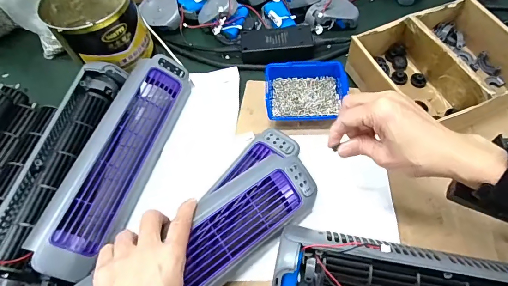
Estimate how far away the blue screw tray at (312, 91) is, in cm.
48.4
